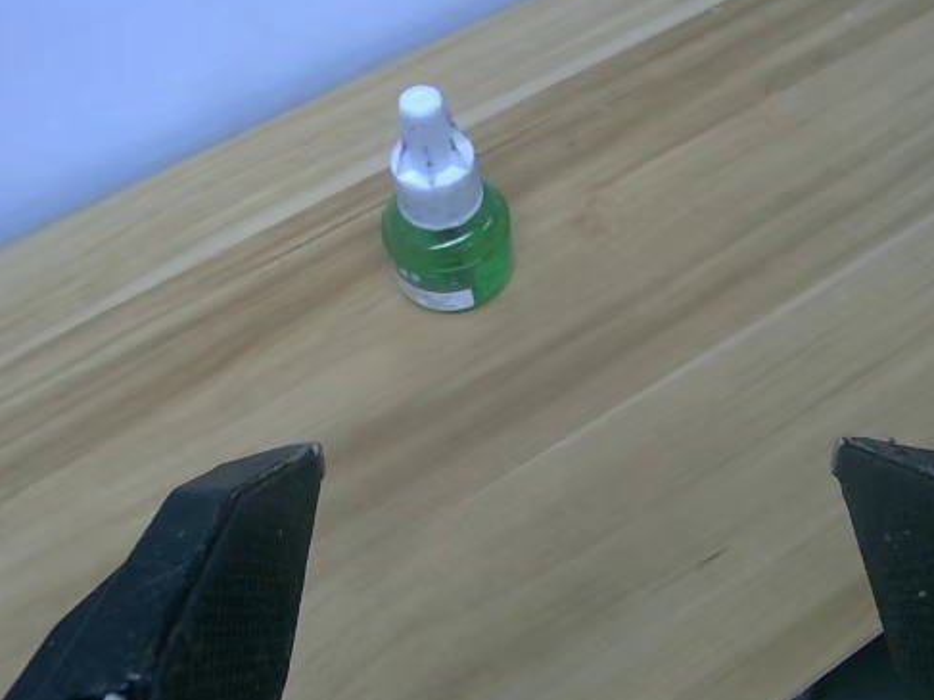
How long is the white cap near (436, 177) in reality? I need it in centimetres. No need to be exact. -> That's around 5 centimetres.
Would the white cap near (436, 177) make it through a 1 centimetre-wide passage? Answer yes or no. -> No.
